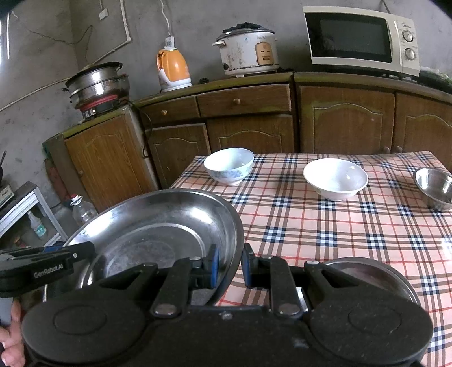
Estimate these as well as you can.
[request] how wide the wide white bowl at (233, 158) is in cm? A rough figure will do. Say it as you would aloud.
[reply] Twelve centimetres
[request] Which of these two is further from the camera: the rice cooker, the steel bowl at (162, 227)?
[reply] The rice cooker
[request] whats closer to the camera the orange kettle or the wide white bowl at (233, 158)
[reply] The wide white bowl
